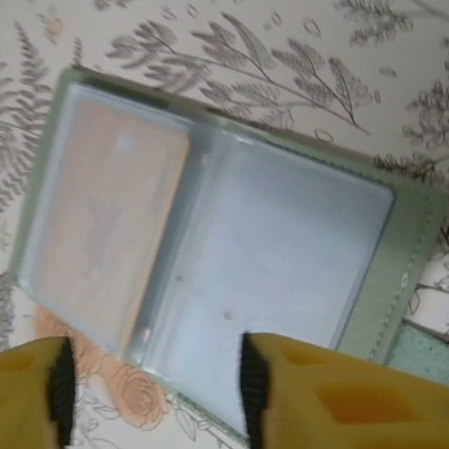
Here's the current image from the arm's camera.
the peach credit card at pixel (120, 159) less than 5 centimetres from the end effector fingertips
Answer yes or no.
No
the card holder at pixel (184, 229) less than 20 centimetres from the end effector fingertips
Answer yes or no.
Yes
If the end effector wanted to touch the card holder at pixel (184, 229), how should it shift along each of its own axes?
1.1 centimetres right; 2.8 centimetres down; 8.8 centimetres forward
